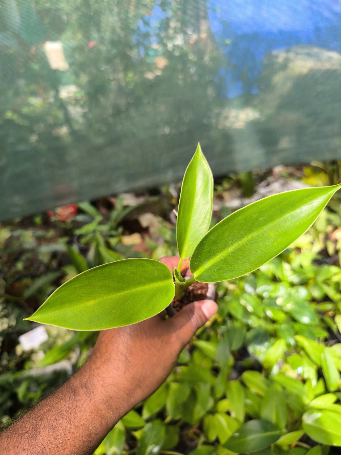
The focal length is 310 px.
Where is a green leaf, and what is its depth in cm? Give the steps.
Location: (109, 296)
Opposite edges: (27, 318), (172, 280)
Span in the image = sqrt((172 - 27)^2 + (318 - 280)^2) = 150 px
True span ≈ 12.4 cm
Depth = focal length * true span / span in the image = 310 * 12.4 / 150 = 25.6 cm
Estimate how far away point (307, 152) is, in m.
0.75
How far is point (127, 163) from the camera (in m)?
0.71
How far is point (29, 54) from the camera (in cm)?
51.8
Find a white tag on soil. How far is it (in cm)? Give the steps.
Location: (33, 338)
Opposite edges: (21, 345), (46, 330)
Span in the image = sqrt((46 - 21)^2 + (345 - 330)^2) = 29 px
True span ≈ 5.1 cm
Depth = focal length * true span / span in the image = 310 * 5.1 / 29 = 54.5 cm
